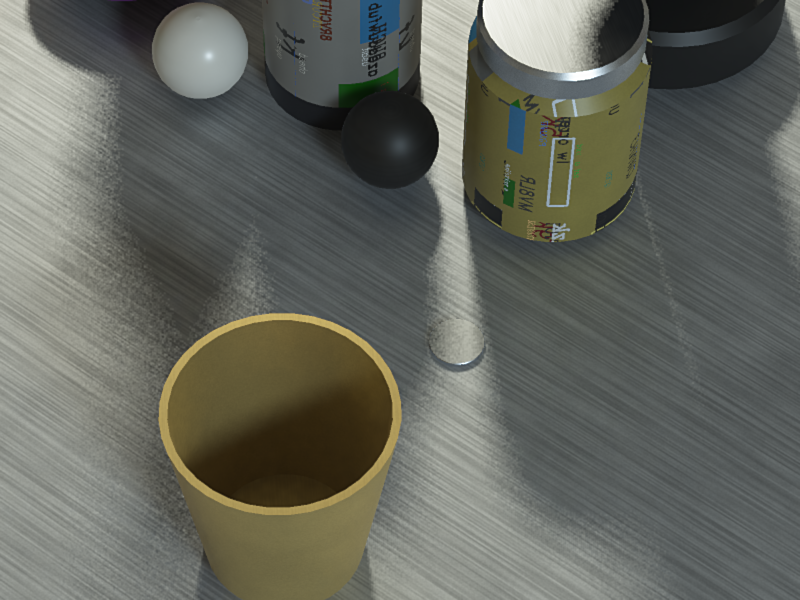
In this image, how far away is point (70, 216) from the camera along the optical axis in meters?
1.15

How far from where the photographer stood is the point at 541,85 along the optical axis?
106.8cm

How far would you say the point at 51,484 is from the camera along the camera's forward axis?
1.08m

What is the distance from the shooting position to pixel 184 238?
1146mm

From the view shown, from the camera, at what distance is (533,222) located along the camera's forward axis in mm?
1132

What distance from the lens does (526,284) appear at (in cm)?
113.5

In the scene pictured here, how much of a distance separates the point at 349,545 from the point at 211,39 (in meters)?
0.25

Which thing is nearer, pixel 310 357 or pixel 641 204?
pixel 310 357

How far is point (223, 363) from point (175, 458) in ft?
0.18

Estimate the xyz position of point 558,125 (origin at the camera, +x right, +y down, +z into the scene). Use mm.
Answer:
(60, -66, 1081)

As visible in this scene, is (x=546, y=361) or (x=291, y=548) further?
(x=546, y=361)

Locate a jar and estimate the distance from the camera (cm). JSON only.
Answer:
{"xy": [555, 113], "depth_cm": 107.7}

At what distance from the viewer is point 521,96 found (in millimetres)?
1079

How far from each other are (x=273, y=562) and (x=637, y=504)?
5.98 inches

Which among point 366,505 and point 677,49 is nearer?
point 366,505

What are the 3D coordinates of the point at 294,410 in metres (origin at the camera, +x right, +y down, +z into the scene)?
(-0.039, 0.041, 1.051)

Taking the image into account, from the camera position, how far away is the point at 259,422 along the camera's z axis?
1054 mm

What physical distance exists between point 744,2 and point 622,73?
0.412ft
